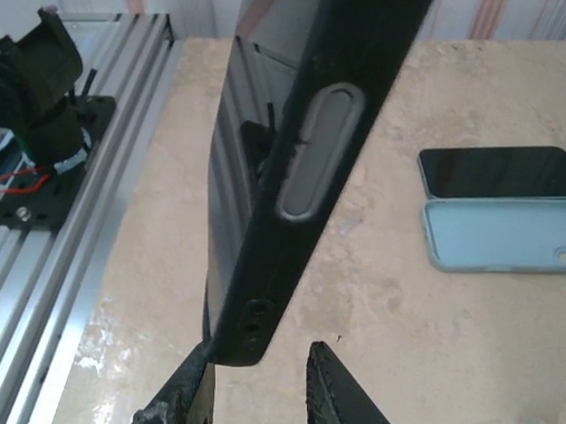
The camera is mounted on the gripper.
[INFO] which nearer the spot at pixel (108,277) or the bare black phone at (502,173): spot at pixel (108,277)
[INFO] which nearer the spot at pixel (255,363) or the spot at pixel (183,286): spot at pixel (255,363)
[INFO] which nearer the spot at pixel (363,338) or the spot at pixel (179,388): spot at pixel (179,388)
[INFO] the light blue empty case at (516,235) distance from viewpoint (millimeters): 398
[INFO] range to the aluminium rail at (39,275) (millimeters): 385
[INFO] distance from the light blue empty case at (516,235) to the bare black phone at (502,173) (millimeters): 73
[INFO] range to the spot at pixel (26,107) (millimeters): 368
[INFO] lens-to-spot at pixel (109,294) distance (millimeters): 366
